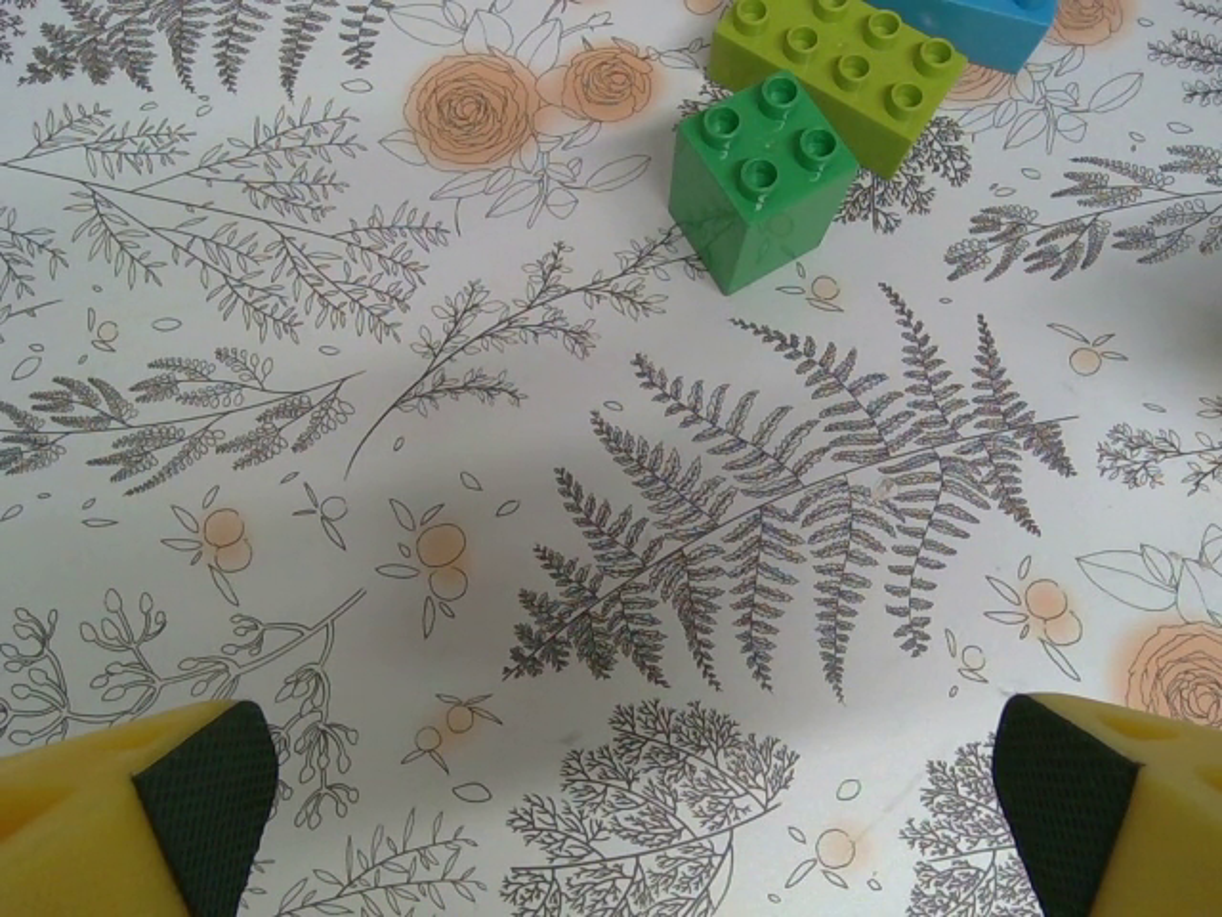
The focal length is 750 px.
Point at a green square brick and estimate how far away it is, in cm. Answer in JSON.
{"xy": [760, 176], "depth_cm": 17.3}
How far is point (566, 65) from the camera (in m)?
0.224
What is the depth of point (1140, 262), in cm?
20.8
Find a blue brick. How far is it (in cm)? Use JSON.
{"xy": [999, 33], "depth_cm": 21.0}
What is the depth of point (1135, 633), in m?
0.186
